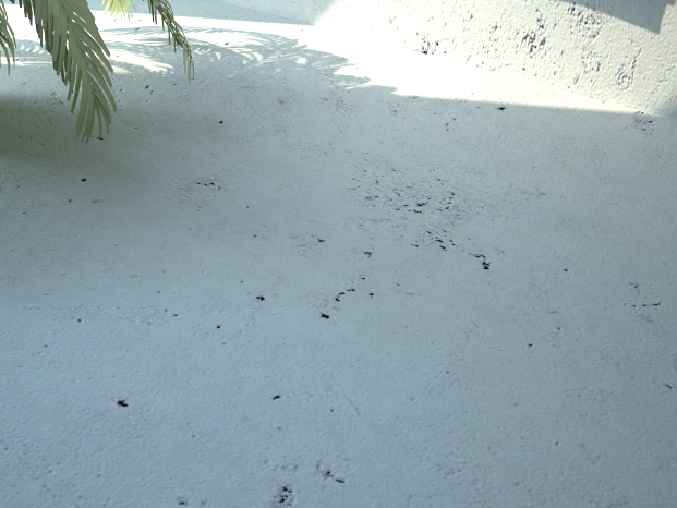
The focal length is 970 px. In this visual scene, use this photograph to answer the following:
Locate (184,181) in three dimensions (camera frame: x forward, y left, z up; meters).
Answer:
(1.98, 0.32, 0.15)

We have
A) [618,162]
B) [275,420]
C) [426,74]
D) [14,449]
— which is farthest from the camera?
[426,74]

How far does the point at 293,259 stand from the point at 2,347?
0.54 m

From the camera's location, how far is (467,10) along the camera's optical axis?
2.49 meters

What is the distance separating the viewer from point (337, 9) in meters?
2.68

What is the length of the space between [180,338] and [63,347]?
0.19 metres

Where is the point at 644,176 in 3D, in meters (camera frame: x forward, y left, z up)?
(2.12, -0.65, 0.17)

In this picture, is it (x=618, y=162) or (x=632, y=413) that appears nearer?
(x=632, y=413)

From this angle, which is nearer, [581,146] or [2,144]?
[2,144]

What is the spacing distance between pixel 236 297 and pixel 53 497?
506 mm

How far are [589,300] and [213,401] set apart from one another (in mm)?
700

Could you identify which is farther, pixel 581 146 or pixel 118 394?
pixel 581 146

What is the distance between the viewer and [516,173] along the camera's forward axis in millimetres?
2094

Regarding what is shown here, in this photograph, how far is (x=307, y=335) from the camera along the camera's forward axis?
1602mm

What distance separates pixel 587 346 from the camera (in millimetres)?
1632

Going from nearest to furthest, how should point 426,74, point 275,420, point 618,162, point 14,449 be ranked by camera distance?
1. point 14,449
2. point 275,420
3. point 618,162
4. point 426,74

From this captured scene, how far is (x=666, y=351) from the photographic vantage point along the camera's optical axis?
5.37 ft

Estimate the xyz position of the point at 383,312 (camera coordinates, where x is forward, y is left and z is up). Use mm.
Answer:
(1667, -75, -99)

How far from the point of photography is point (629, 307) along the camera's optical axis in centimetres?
173

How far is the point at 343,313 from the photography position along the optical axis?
1657mm

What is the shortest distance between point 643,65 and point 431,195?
0.71 m

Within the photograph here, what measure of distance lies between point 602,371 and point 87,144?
3.84 ft

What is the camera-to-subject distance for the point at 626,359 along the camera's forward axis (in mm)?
1613
